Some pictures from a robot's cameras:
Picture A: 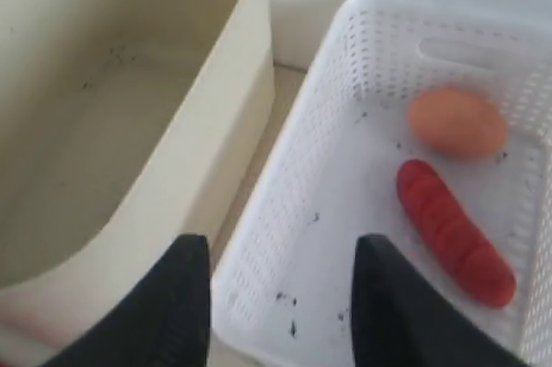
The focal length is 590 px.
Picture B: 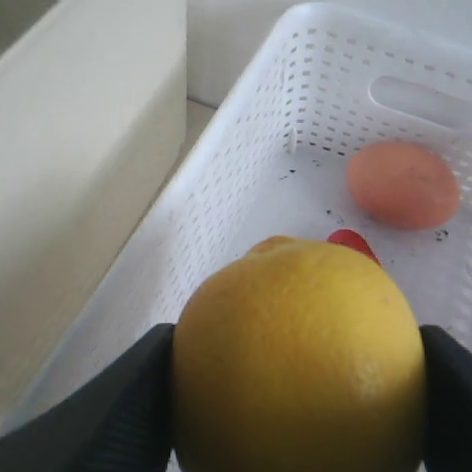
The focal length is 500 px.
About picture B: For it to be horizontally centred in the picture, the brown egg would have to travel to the left.
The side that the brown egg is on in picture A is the right.
